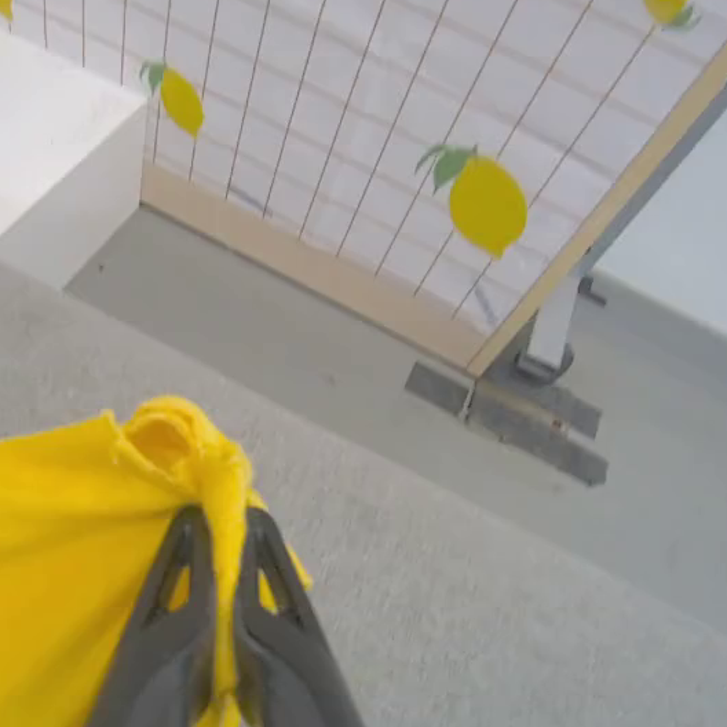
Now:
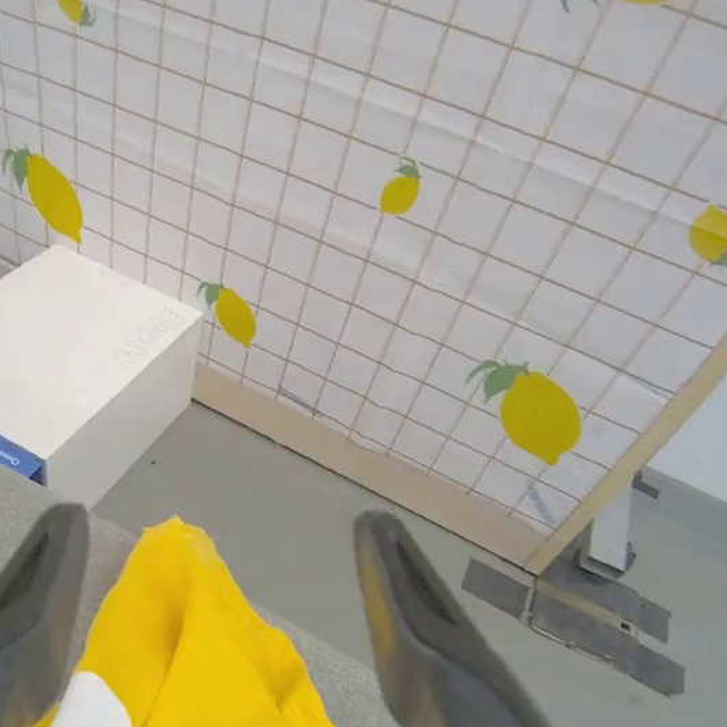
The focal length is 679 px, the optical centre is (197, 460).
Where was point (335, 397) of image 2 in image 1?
[284, 193]
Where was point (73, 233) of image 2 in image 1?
[3, 8]
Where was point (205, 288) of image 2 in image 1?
[148, 69]
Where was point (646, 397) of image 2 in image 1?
[591, 180]
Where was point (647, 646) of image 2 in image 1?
[576, 441]
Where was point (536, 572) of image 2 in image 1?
[476, 373]
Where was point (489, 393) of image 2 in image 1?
[438, 181]
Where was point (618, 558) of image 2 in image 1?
[556, 357]
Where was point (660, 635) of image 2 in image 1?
[589, 432]
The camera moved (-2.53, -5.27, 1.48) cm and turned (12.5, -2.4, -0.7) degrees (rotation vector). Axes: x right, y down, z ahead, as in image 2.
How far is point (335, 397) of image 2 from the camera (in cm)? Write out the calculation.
In image 1: (284, 193)
Lens distortion: small
Corrected for the turn = (284, 193) rotated by (-12.5, 2.4, 0.7) degrees = (309, 353)
Parallax in y = 353 − 397 = -44 px
Pixels from centre = 353 − 460 = -107 px
Depth = (focal length × move down − pixels from centre × move ahead) / parallax = (679 × (-5.27) − (-107) × 1.48) / (-44) = (-3578.33 − (-158.36)) / (-44) = -3419.97 / (-44) = 77.7 cm
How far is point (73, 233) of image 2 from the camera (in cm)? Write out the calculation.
In image 1: (3, 8)
Lens distortion: too large to triangulate
Depth ≈ 81.7 cm
